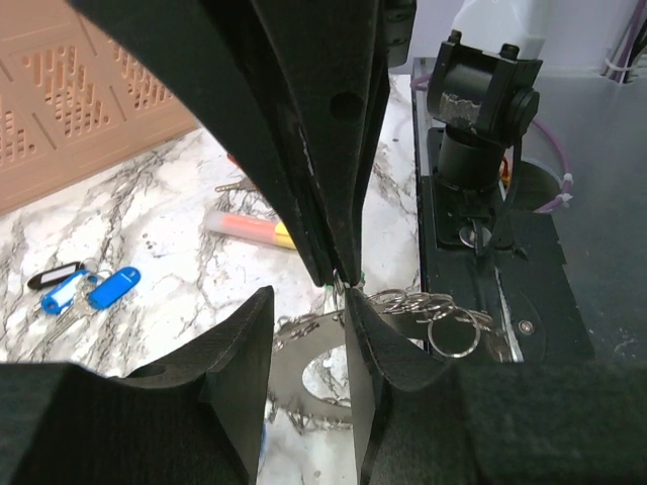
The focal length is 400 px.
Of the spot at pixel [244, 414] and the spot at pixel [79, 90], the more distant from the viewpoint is the spot at pixel [79, 90].
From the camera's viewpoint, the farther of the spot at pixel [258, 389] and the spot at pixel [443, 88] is the spot at pixel [443, 88].
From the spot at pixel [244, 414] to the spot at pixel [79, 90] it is 44.3 centimetres.
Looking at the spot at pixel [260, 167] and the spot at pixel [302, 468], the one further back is the spot at pixel [302, 468].
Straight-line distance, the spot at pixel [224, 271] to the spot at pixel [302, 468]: 18.2 centimetres.
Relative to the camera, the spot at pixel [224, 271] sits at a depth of 36.4 centimetres.
